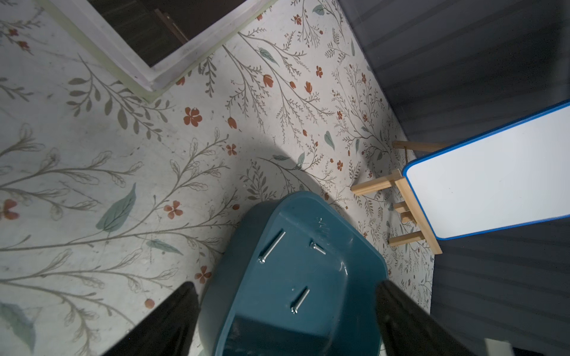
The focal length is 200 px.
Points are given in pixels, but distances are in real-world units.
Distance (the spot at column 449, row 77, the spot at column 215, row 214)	524 millimeters
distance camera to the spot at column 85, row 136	135 millimeters
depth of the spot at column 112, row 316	140 millimeters
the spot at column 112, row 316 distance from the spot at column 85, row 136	118 millimeters
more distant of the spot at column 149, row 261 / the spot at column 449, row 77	The spot at column 449, row 77
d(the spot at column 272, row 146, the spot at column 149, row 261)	157 millimeters
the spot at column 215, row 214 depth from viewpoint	191 millimeters
